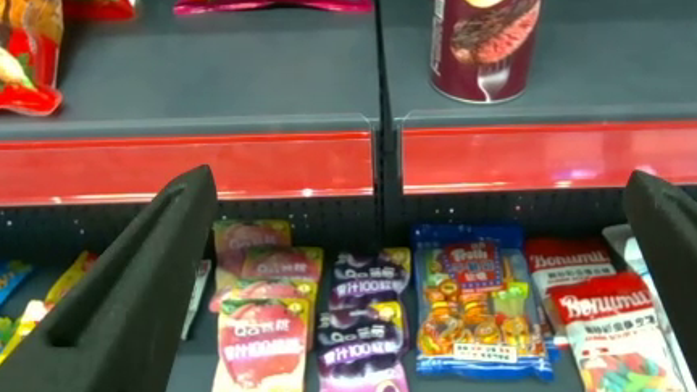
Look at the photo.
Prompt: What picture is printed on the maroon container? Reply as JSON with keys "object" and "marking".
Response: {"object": "maroon container", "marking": "picture of meat and a fork"}

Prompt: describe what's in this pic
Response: Two dark gripper fingers reach toward store-style shelves with red front strips, stocked with colorful snack packets and a maroon container.

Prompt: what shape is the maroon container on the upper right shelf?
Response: Cylindrical

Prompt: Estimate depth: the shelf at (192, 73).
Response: 389 mm

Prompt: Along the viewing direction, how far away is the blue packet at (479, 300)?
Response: 663 mm

